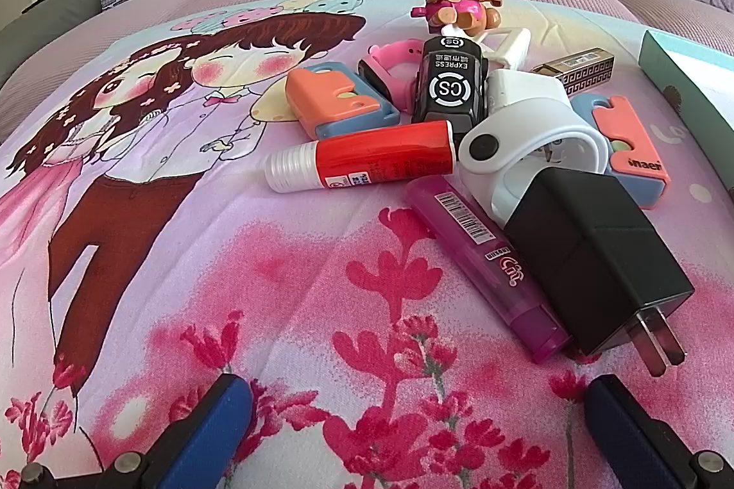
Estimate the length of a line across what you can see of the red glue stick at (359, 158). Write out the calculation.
Real size ≈ 2.0 cm
Edge pixels: (356, 132), (362, 184)
Size in pixels = √((362 − 356)² + (184 − 132)²) = 52 px
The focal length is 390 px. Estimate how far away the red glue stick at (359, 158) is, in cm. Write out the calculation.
Distance = focal length × real size ÷ size in pixels = 390 × 2.0 ÷ 52 = 15.0 cm
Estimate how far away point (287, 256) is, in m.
0.134
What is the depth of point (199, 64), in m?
0.238
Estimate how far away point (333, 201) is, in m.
0.150
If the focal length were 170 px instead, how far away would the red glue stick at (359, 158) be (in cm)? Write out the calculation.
Distance = focal length × real size ÷ size in pixels = 170 × 2.0 ÷ 52 = 6.5 cm
